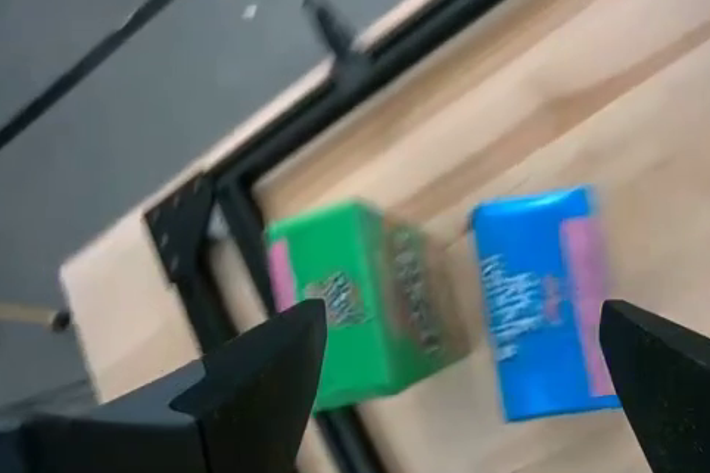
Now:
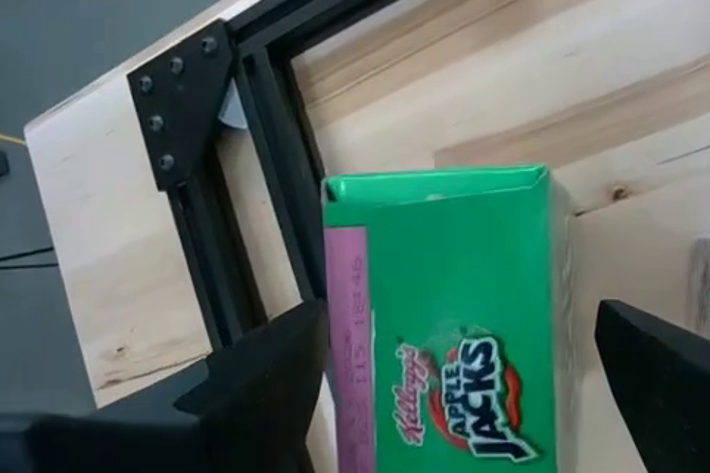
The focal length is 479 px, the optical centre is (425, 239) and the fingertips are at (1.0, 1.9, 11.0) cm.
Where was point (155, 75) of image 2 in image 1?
[162, 209]
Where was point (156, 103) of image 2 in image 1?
[164, 227]
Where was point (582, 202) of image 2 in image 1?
[446, 239]
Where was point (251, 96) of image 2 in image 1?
[228, 214]
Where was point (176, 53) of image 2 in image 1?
[176, 193]
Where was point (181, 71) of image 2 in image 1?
[179, 204]
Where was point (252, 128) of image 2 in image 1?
[232, 235]
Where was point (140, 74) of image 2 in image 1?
[153, 209]
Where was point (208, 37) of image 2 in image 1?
[196, 180]
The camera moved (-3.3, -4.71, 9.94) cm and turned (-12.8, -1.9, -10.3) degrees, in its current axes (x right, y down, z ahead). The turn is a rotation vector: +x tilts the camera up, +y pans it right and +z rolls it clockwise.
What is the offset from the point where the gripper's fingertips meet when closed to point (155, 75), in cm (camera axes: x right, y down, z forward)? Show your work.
Same point in image 1: (162, 209)
Lens distortion: small
Without the rotation = (162, 209) rotated by (12.8, 1.9, 10.3) degrees = (189, 52)
Shift in x = 189 - 155 = 34 px
Pixels from centre = 189 - 425 = -236 px
Depth = (focal length * move right - pixels from centre * move ahead) / shift = (479 * (-3.3) - (-236) * 9.94) / 34 = (-1580.7 - (-2345.84)) / 34 = 765.14 / 34 = 22.5 cm
Right of the camera ≈ -12.8 cm
Down from the camera ≈ -7.8 cm
From the fingertips = (right, down, depth) - fingertips = (-12.8, -7.8, 22.5) - (1.0, 1.9, 11.0) = (-13.8, -9.7, 11.5) cm
Between the fingers? no
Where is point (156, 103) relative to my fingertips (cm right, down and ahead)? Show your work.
Same point in image 1: (164, 227)
Lens distortion: small
Without the rotation = (164, 227) rotated by (12.8, 1.9, 10.3) degrees = (190, 72)
Shift in x = 190 - 156 = 34 px
Pixels from centre = 190 - 425 = -235 px
Depth = (focal length * move right - pixels from centre * move ahead) / shift = (479 * (-3.3) - (-235) * 9.94) / 34 = (-1580.7 - (-2335.9)) / 34 = 755.2 / 34 = 22.2 cm
Right of the camera = (x - centre x) * depth / focal length = (156 - 425) * 22.2 / 479 = -12.5 cm
Down from the camera = (y - centre y) * depth / focal length = (103 - 239) * 22.2 / 479 = -6.3 cm
From the fingertips = (right, down, depth) - fingertips = (-12.5, -6.3, 22.2) - (1.0, 1.9, 11.0) = (-13.5, -8.2, 11.2) cm
Between the fingers? no
